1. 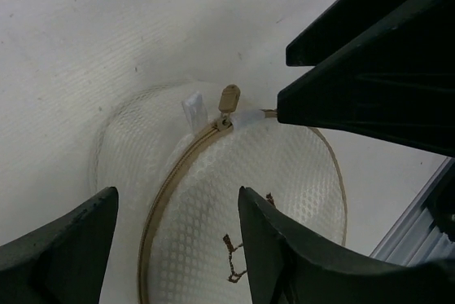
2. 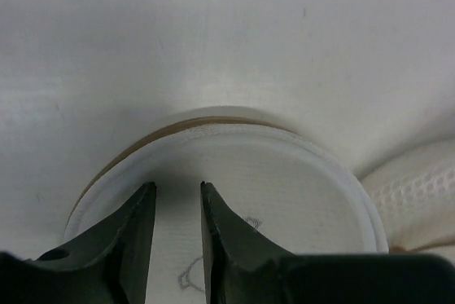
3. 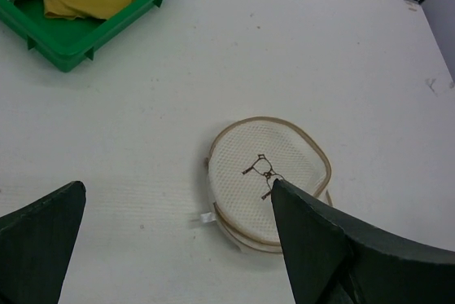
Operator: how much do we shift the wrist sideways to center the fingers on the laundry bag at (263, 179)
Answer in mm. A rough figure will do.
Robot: About 88 mm right.
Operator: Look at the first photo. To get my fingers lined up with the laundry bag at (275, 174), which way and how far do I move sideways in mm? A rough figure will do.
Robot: Around 54 mm right.
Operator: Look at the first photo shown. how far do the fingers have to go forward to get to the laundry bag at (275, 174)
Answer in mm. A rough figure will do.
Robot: Around 30 mm to go.
